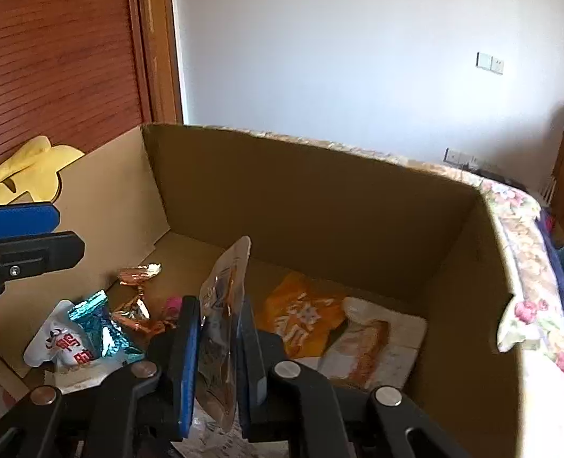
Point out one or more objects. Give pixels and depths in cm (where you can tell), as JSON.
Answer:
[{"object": "orange packet", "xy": [299, 316], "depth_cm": 22.3}, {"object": "floral bedspread", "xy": [545, 348]}, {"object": "flat clear-and-orange snack pouch", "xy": [225, 321]}, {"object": "copper-foil snack packet", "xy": [139, 274], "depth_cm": 25.9}, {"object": "teal-wrapped candy", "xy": [97, 327], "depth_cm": 19.4}]

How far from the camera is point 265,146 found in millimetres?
232

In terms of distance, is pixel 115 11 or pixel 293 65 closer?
pixel 115 11

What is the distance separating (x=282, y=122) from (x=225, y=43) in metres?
0.559

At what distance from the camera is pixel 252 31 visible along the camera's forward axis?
1.545 metres

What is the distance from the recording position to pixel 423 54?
1365 millimetres

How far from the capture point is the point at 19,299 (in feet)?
0.555

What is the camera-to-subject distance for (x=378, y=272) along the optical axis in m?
0.250

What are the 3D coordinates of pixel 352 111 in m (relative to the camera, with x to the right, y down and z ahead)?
(0.395, -0.617, 1.657)

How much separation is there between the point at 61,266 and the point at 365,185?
18.7cm

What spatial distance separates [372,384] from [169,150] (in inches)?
9.28

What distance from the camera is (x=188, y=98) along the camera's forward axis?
188.7 centimetres

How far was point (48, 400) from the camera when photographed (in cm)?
5.3

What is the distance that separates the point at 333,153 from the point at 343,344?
0.413 ft

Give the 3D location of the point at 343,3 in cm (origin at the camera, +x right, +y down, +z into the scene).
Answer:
(36.2, -109.3, 133.9)

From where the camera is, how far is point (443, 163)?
1.638 m

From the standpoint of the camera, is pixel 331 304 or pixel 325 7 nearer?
pixel 331 304

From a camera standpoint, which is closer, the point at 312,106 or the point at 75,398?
the point at 75,398
